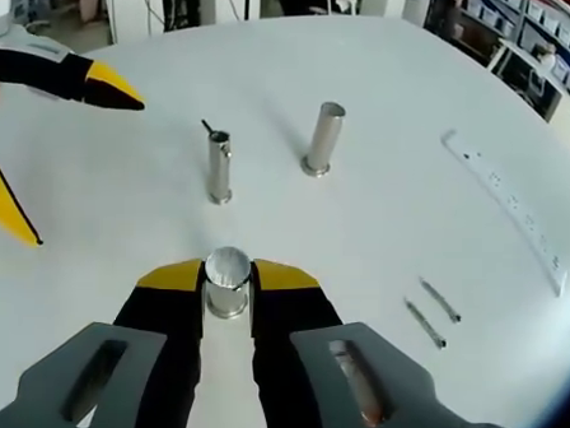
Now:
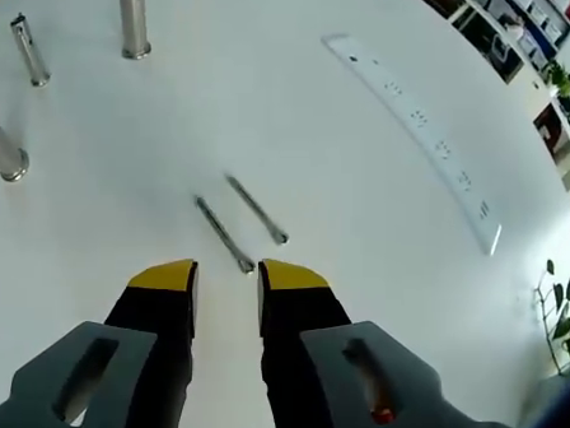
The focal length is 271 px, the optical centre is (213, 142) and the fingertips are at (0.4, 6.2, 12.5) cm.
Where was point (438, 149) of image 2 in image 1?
[509, 201]
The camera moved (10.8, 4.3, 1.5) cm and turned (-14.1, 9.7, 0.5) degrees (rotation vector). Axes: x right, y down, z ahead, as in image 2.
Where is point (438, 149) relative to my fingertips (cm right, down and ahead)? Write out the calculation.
Match in image 1: (509, 201)
Lens distortion: too large to triangulate
Depth by eye ~ 20.3 cm
Right of the camera ~ 22.6 cm
Down from the camera ~ 0.7 cm
Offset = (right, down, depth) - fingertips = (22.6, 0.7, 20.3) - (0.4, 6.2, 12.5) = (22.2, -5.5, 7.8) cm
Between the fingers? no
